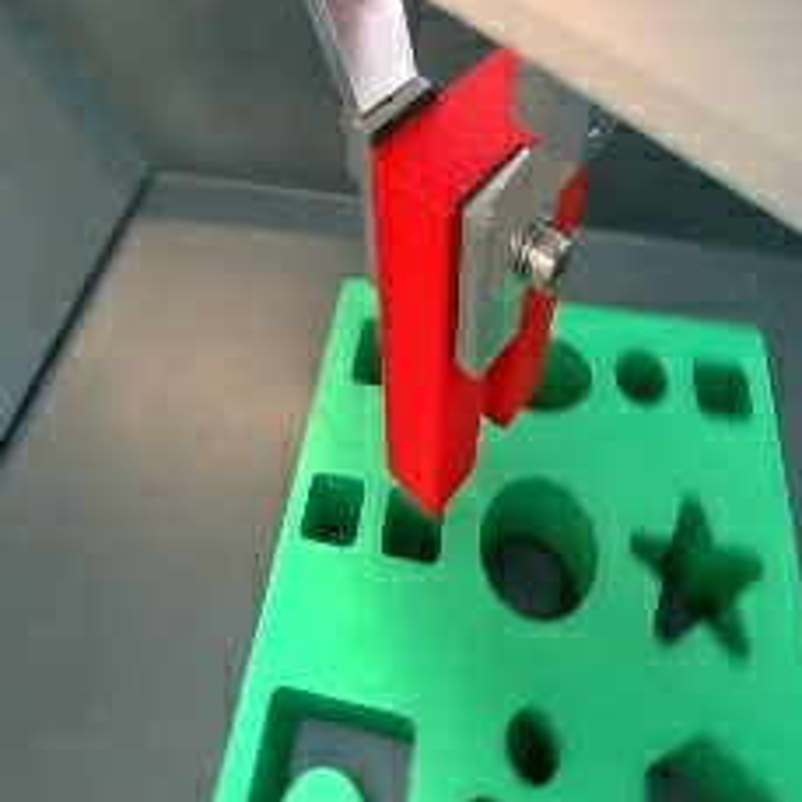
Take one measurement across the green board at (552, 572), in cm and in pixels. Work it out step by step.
Physical size ≈ 22.9 cm
Edges: (274, 572), (796, 572)
Size in pixels = 796 - 274 = 522 px
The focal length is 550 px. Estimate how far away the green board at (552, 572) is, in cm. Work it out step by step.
Distance from the camera = focal length * physical size / size in pixels = 550 * 22.9 / 522 = 24.1 cm
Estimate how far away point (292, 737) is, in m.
0.259
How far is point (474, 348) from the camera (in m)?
0.130
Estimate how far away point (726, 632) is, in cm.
23.7
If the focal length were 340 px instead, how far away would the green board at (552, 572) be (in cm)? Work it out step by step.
Distance from the camera = focal length * physical size / size in pixels = 340 * 22.9 / 522 = 14.9 cm
